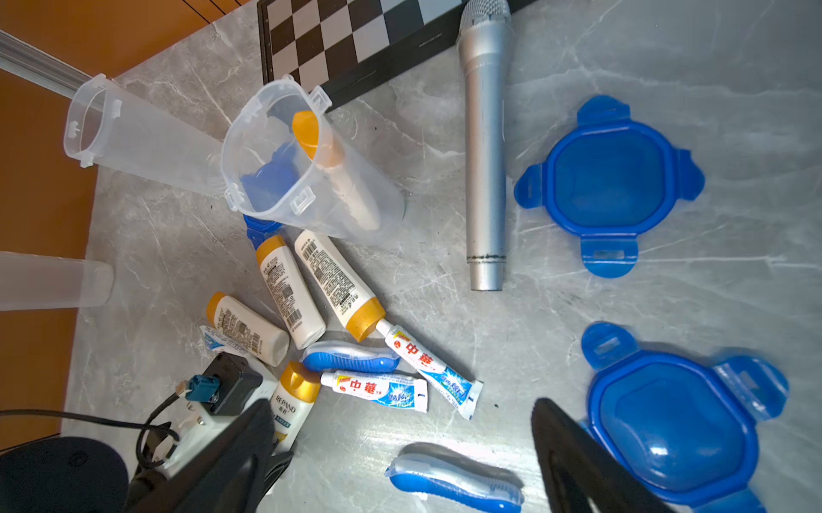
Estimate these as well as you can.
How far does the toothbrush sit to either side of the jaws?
4.9 cm to the left
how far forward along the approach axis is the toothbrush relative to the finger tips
Around 13.8 cm
